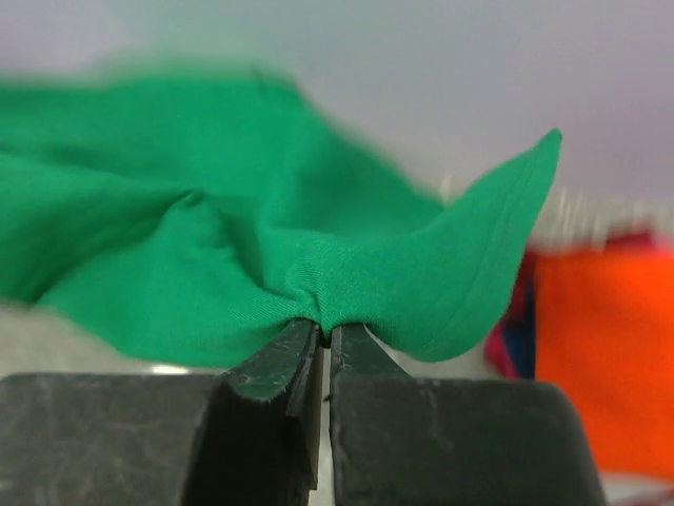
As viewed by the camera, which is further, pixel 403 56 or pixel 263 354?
pixel 403 56

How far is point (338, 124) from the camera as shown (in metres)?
0.57

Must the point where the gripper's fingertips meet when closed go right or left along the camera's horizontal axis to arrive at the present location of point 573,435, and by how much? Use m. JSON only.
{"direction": "right", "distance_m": 0.023}

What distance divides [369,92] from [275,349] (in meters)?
0.47

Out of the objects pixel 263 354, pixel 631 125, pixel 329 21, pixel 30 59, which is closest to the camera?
pixel 263 354

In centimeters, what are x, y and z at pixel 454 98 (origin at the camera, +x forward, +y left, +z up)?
(48.5, -12.9, 17.9)

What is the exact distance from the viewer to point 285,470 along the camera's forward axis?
0.210 ft

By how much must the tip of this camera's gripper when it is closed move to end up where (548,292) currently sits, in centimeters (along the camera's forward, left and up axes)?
(24.9, -20.2, -2.2)

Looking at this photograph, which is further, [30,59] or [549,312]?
[30,59]

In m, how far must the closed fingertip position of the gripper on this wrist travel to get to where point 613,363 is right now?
0.33

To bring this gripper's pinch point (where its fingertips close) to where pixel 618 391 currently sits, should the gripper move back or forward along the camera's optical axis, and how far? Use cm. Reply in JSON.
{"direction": "forward", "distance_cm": 20.7}

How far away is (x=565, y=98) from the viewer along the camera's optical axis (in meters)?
0.45

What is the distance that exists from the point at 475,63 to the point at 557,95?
10.0cm

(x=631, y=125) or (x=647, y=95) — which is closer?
(x=647, y=95)

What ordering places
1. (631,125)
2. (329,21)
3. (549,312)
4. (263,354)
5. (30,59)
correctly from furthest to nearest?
(30,59)
(631,125)
(329,21)
(549,312)
(263,354)

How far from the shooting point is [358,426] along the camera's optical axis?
3.1 cm

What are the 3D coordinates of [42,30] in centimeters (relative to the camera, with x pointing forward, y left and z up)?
(51.9, 38.3, 27.9)

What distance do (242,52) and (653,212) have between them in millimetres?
579

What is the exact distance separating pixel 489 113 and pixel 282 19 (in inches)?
10.20

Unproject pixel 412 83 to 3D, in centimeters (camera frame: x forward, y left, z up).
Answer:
(47.8, -7.8, 19.3)

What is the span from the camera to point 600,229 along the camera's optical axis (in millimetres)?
556

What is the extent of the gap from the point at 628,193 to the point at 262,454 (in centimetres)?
66.6

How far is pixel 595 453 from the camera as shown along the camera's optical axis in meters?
0.35

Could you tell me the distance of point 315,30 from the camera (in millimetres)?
439

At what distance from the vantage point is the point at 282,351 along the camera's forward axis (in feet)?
0.30

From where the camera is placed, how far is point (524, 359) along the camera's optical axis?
430 mm
